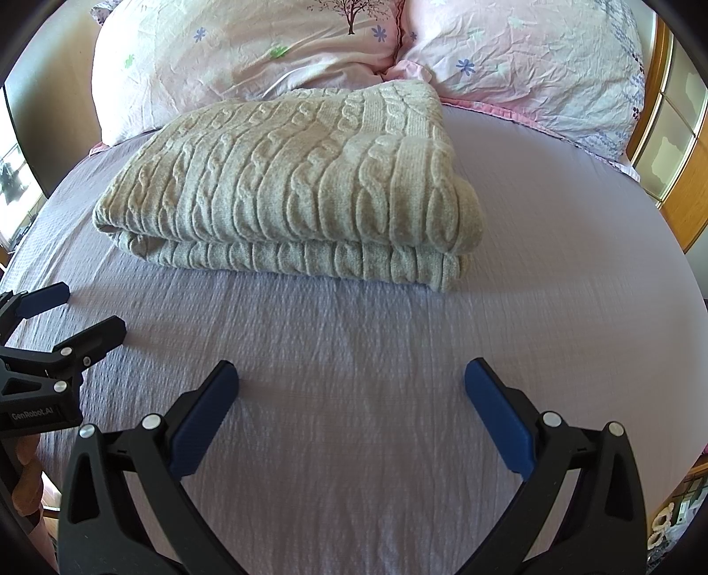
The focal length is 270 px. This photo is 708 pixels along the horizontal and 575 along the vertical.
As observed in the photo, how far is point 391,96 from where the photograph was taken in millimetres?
149

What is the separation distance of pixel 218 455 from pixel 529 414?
0.118 meters

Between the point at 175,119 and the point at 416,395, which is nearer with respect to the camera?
the point at 416,395

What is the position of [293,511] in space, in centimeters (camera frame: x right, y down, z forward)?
(-2.1, 8.5, 7.8)

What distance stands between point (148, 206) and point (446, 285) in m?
0.157

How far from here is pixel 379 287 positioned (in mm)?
134

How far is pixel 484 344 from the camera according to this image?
11.7 centimetres

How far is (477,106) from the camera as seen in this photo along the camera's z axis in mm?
281

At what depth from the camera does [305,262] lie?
0.127 metres

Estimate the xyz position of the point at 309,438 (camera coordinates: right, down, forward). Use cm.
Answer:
(-1.5, 5.8, 9.6)

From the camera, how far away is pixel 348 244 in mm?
120

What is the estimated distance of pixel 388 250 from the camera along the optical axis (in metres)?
0.119

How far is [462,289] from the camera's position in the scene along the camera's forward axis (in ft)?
0.441

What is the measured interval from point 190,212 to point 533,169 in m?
0.304

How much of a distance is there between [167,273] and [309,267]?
0.311 feet

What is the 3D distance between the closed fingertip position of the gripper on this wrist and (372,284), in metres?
0.043

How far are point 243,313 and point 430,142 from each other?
120 millimetres

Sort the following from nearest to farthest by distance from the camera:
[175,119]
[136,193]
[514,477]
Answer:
1. [514,477]
2. [136,193]
3. [175,119]

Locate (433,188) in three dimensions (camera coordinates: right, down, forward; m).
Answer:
(0.031, -0.039, 0.091)

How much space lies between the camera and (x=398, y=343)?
0.119 meters

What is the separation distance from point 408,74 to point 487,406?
36.3 centimetres

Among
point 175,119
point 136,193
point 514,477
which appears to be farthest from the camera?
point 175,119

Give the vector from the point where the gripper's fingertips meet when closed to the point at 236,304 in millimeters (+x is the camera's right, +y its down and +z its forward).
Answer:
(-58, -31, 0)

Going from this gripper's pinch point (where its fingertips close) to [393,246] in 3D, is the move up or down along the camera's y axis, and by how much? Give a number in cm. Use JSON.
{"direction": "up", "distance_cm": 5.7}

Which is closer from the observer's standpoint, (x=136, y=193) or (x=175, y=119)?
(x=136, y=193)

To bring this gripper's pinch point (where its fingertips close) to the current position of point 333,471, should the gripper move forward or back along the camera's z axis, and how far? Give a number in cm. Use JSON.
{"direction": "back", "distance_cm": 4.1}

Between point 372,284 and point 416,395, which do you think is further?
point 372,284
